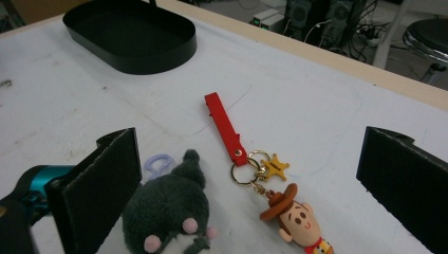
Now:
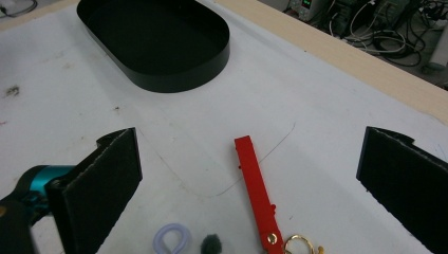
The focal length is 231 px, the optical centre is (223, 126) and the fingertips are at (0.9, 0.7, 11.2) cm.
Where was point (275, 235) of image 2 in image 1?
[240, 150]
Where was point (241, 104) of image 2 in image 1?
[208, 77]
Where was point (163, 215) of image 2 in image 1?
[150, 151]
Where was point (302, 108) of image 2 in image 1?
[256, 76]
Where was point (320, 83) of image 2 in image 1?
[269, 59]
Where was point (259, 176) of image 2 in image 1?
[226, 118]
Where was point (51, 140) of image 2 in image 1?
[46, 113]
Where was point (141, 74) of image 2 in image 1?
[125, 58]
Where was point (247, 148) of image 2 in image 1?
[215, 101]
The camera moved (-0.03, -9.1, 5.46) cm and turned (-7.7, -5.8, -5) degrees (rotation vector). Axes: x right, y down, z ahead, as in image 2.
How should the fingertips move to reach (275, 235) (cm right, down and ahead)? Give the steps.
Same point in image 1: (240, 150)
Lens distortion: small
With the camera's turn undone = (240, 150) rotated by (7.7, 5.8, 5) degrees = (263, 121)
Disparity in y = 121 - 235 = -114 px
Pixels from centre = 121 - 126 = -5 px
Depth = (focal length · move down - pixels from centre · move ahead) / disparity = (231 · (-9.1) - (-5) · 5.46) / (-114) = (-2102.1 - (-27.3)) / (-114) = -2074.8 / (-114) = 18.2 cm
Right of the camera = (x - centre x) · depth / focal length = (275 - 223) · 18.2 / 231 = 4.1 cm
Down from the camera = (y - centre y) · depth / focal length = (235 - 126) · 18.2 / 231 = 8.6 cm
From the fingertips = (right, down, depth) - fingertips = (4.1, 8.6, 18.2) - (0.9, 0.7, 11.2) = (3.2, 7.9, 7.0) cm
Is that point where the fingertips would close? no
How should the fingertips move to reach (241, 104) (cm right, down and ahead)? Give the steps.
Same point in image 1: (208, 77)
Lens distortion: small
With the camera's turn undone = (208, 77) rotated by (7.7, 5.8, 5) degrees = (237, 43)
Disparity in y = 43 - 104 = -61 px
Pixels from centre = 43 - 126 = -83 px
Depth = (focal length · move down - pixels from centre · move ahead) / disparity = (231 · (-9.1) - (-83) · 5.46) / (-61) = (-2102.1 - (-453.18)) / (-61) = -1648.92 / (-61) = 27.0 cm
Right of the camera = (x - centre x) · depth / focal length = (241 - 223) · 27.0 / 231 = 2.1 cm
Down from the camera = (y - centre y) · depth / focal length = (104 - 126) · 27.0 / 231 = -2.6 cm
From the fingertips = (right, down, depth) - fingertips = (2.1, -2.6, 27.0) - (0.9, 0.7, 11.2) = (1.2, -3.3, 15.8) cm
Is that point where the fingertips would close? no
